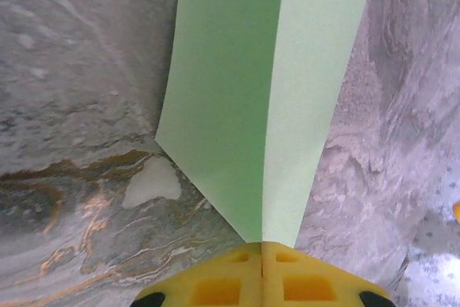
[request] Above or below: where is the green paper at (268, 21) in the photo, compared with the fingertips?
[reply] above
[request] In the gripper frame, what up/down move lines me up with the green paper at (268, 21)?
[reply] 66 mm up
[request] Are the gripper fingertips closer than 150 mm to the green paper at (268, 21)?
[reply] yep
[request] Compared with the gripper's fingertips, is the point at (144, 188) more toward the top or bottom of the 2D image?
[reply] top
